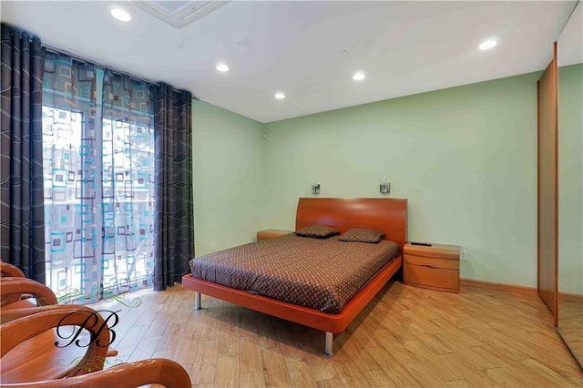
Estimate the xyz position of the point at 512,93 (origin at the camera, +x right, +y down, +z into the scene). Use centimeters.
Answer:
(268, -122, 298)

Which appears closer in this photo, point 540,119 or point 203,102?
point 540,119

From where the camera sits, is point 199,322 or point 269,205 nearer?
point 199,322

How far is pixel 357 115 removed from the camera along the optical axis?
13.1ft

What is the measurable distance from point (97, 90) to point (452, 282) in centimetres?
471

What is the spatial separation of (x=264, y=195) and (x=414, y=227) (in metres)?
2.80

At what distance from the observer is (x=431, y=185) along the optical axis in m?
3.44

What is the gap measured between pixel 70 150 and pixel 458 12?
3751 mm

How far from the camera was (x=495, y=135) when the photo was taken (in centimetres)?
307

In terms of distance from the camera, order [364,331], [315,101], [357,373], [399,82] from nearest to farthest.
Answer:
[357,373], [364,331], [399,82], [315,101]

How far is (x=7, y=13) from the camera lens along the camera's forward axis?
1.96 m

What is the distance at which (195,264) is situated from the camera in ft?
8.50

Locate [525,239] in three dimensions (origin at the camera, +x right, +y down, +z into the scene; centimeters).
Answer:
(276, 53, 291)

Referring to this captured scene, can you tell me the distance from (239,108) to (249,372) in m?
3.68

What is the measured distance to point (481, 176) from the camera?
3131 mm

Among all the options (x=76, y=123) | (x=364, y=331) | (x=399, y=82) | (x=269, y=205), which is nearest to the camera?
(x=364, y=331)

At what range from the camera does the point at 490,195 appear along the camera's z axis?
3086mm

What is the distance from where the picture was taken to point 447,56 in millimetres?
2523

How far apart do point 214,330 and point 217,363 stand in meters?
0.46

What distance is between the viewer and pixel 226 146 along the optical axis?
166 inches

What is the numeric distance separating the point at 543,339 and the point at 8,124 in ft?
15.8

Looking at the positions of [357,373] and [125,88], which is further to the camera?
[125,88]

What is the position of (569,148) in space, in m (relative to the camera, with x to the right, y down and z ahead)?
(2.36, -0.39, 2.09)
